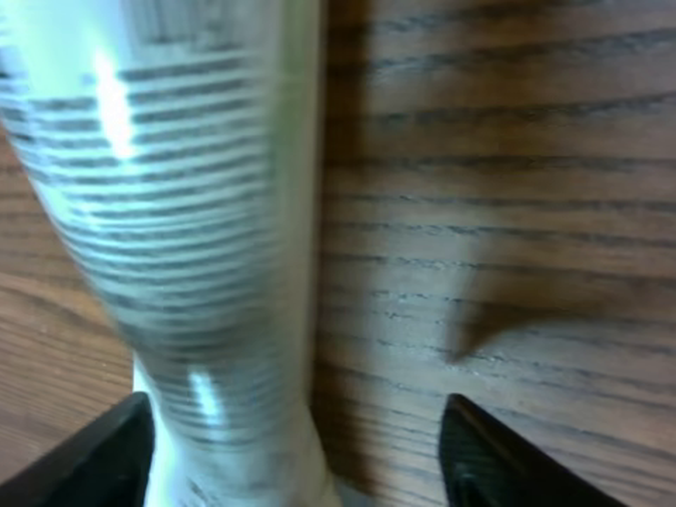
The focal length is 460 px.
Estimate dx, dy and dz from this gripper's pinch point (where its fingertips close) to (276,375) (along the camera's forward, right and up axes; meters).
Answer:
(0.007, -0.004, 0.007)

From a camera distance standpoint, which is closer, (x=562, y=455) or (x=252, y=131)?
(x=252, y=131)

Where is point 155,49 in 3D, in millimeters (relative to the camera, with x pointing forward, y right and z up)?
(62, -26, 29)

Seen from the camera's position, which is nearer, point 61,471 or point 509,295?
point 61,471

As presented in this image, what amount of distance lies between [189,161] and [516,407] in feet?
0.307

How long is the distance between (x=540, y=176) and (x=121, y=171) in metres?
0.073

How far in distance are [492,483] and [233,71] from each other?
75 mm

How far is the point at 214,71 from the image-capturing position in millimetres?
67

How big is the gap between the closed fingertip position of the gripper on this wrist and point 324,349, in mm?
26

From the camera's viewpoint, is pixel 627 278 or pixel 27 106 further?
pixel 627 278

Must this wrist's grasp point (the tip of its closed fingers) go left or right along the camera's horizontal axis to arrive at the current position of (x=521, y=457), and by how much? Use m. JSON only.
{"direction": "right", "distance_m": 0.036}

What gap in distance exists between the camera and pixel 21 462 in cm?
19.5

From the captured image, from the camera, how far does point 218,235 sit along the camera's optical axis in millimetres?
78

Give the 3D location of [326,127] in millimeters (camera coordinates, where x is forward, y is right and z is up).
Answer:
(90, -3, 25)

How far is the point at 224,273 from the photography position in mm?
82

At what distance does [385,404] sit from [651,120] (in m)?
0.085

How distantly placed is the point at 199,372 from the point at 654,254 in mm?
89

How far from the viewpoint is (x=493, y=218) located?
0.302ft

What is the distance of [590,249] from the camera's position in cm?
9.1

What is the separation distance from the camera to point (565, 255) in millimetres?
92

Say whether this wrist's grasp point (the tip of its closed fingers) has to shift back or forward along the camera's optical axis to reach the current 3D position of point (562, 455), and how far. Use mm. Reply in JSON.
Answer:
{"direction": "forward", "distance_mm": 22}

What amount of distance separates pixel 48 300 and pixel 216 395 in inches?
3.11

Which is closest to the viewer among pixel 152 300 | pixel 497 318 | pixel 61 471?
pixel 61 471

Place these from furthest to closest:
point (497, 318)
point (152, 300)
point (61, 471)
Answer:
point (497, 318) > point (152, 300) > point (61, 471)

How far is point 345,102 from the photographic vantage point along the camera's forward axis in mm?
87

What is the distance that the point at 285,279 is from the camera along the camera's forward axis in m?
0.092

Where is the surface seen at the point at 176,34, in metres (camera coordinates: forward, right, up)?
(0.062, -0.023, 0.031)
